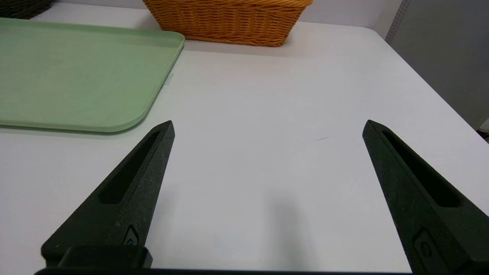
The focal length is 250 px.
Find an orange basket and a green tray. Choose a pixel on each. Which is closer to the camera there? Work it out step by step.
Orange basket: pixel (250, 22), depth ≈ 41.2 cm
Green tray: pixel (84, 73), depth ≈ 33.6 cm
Compare the depths: 33.6 < 41.2
Answer: green tray
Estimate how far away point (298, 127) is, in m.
0.286
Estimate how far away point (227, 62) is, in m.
0.394
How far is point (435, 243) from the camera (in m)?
0.069
